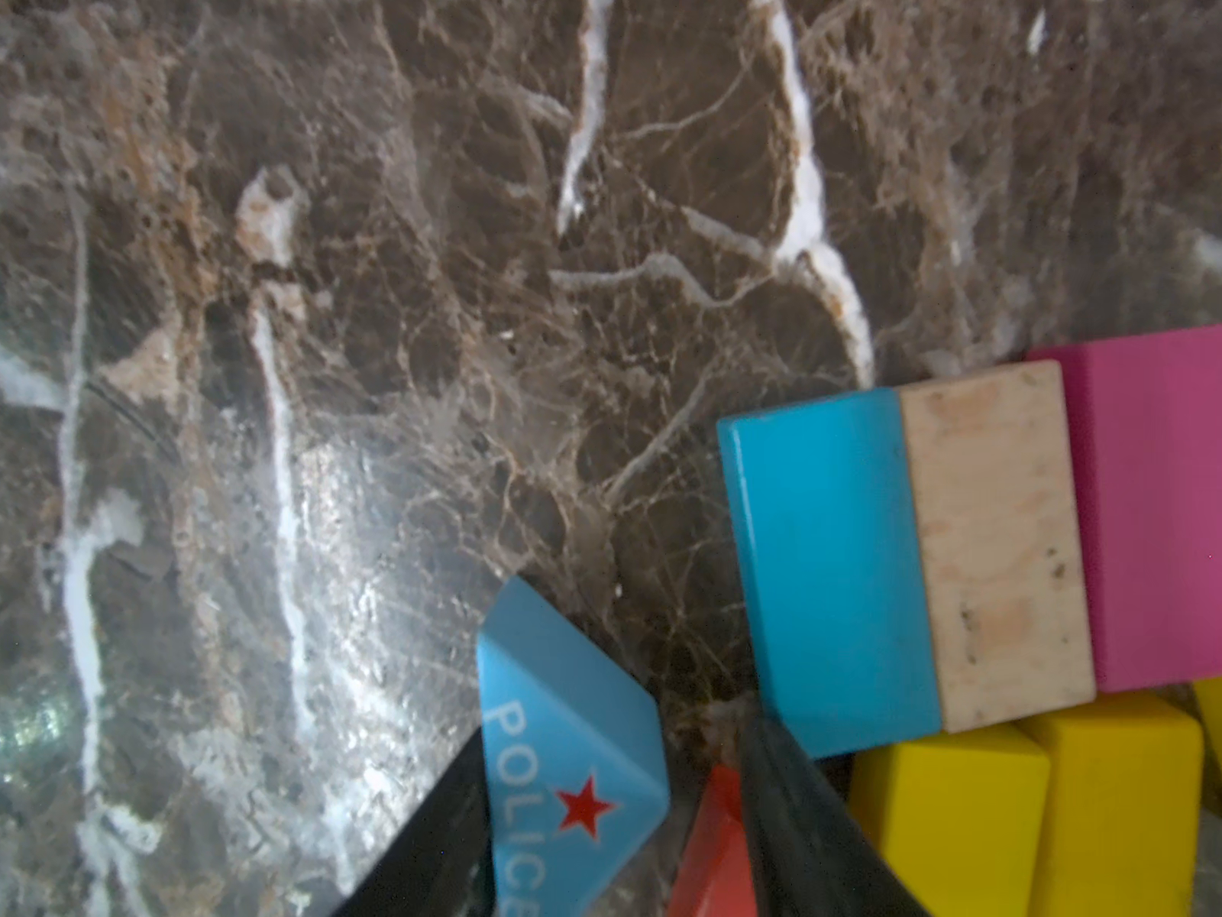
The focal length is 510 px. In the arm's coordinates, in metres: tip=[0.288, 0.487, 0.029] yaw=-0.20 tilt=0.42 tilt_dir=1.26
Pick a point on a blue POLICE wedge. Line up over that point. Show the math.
Blue POLICE wedge: at (564, 706)
Spot straight below the gripper: (631, 748)
Error right in the image ~ -0.010 m
Error up in the image ~ 0.016 m
Image right, in the arm's axes = (cos(yaw), sin(yaw)) = (cos(-0.20), sin(-0.20)) = (0.980, -0.199)
Image up, in the arm's axes = (-sin(yaw), cos(yaw)) = (0.199, 0.980)
Move = error right * image right + error up * image up = -0.010 * (0.980, -0.199) + 0.016 * (0.199, 0.980) = (-0.007, 0.018) m
New position = tip + move = (0.288, 0.487) + (-0.007, 0.018) = (0.281, 0.505) m
Length of the move = sqrt((-0.007)**2 + 0.018**2) = 0.019 m
Already lined up (within 0.02 m)? 0.019 < 0.02, so yes
